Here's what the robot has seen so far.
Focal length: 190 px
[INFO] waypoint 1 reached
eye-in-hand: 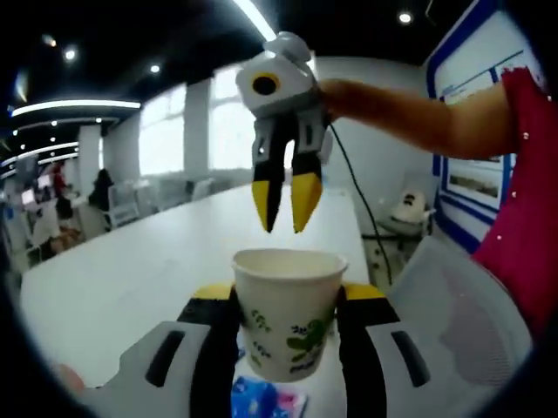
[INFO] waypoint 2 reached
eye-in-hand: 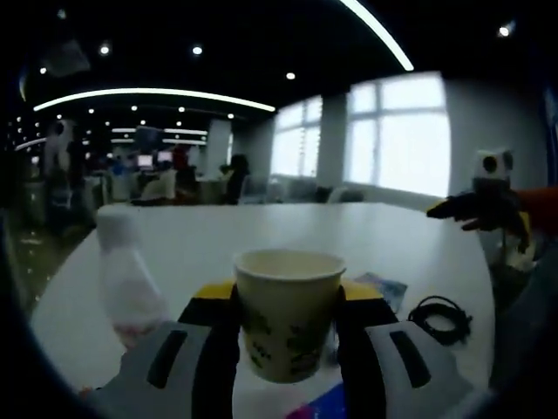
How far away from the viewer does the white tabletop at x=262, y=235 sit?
1.9 feet
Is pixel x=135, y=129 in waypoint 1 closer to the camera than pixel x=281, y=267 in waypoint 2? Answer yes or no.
no
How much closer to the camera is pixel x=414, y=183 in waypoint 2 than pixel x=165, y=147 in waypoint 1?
3.4 feet
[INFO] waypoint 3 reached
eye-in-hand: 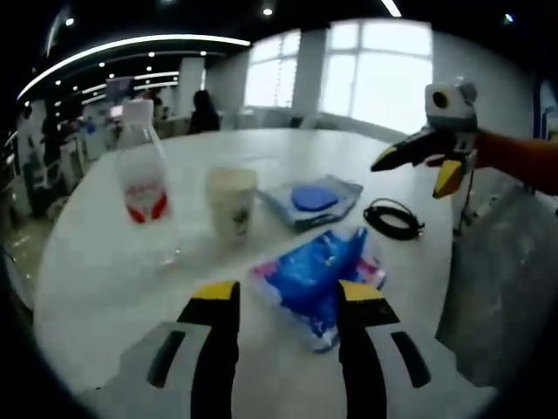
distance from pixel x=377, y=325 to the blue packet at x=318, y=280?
0.3 feet
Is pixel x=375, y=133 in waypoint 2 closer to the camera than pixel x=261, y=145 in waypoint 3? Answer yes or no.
no
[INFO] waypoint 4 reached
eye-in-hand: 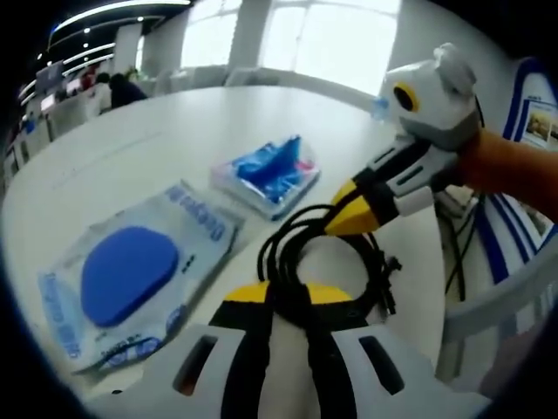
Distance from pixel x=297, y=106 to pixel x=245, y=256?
2.5 feet
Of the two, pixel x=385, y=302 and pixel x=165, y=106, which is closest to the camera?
pixel x=385, y=302
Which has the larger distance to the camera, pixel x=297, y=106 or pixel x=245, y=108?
pixel x=297, y=106
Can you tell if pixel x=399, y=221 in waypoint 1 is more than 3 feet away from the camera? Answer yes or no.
yes
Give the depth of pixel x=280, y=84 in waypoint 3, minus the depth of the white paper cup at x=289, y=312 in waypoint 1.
10.1 feet
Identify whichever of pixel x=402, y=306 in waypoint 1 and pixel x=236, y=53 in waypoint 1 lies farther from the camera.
pixel x=236, y=53 in waypoint 1
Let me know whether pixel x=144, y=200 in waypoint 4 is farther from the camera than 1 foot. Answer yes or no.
no
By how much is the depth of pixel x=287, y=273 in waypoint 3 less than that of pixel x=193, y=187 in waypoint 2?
6.8 feet
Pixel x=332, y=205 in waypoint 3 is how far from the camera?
1.1 feet
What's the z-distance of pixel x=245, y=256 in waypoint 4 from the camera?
0.5 feet
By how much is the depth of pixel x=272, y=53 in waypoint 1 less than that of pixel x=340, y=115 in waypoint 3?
7.9 feet
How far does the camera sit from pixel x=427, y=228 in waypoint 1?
4.6 feet
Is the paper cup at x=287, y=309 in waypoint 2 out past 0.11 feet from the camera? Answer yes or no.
yes
